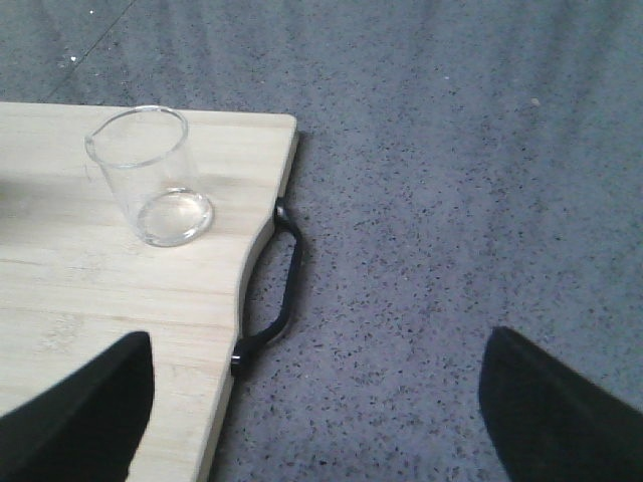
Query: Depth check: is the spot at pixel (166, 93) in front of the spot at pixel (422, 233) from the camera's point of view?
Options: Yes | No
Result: No
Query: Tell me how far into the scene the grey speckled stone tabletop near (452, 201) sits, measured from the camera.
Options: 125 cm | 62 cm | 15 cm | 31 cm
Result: 31 cm
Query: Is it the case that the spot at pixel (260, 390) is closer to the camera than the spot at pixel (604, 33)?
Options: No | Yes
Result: Yes
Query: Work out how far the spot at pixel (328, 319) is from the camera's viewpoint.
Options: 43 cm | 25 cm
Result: 25 cm
